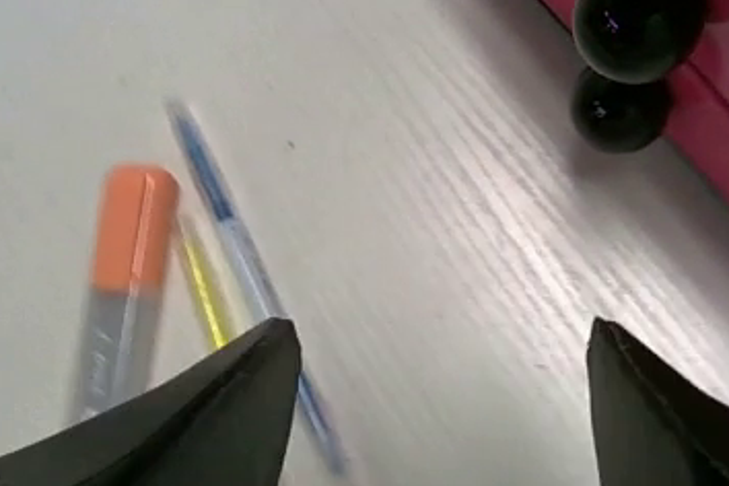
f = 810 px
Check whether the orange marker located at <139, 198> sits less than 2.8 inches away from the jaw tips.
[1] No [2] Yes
[1]
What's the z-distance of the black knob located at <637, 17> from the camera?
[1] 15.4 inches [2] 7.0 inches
[2]
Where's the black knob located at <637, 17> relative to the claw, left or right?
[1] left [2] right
[2]
